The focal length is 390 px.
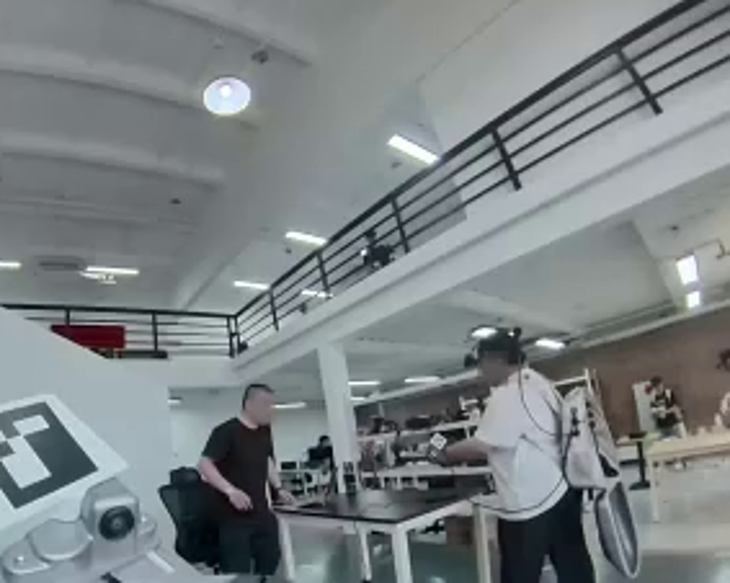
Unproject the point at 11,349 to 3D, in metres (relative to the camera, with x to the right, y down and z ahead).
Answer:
(-3.023, 0.366, 2.493)

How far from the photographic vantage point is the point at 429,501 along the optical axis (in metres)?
1.773

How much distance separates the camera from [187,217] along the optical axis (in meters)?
6.451

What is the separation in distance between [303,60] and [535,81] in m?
2.542

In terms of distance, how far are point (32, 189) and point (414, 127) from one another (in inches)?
213.54

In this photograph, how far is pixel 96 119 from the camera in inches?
163.42

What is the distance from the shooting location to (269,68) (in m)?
4.441

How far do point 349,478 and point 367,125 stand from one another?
12.288ft

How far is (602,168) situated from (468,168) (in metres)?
1.249

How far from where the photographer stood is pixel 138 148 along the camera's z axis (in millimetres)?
4834

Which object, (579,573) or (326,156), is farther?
(326,156)

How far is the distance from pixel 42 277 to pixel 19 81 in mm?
4281

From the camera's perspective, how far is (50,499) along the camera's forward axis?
12.4 centimetres

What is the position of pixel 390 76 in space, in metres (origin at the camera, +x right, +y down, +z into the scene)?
(0.331, -2.208, 4.009)

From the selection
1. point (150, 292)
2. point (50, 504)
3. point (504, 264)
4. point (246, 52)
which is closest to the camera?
point (50, 504)

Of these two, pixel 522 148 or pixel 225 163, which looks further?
pixel 225 163

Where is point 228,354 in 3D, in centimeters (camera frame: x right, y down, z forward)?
(-212.1, 95.6, 581.0)

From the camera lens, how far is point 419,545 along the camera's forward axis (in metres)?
3.065

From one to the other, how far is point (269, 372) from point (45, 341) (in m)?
2.832

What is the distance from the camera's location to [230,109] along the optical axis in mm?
3613

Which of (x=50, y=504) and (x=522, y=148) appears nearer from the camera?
(x=50, y=504)

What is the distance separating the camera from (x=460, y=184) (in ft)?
11.164

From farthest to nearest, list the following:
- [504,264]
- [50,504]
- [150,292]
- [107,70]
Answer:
[150,292] > [107,70] > [504,264] > [50,504]
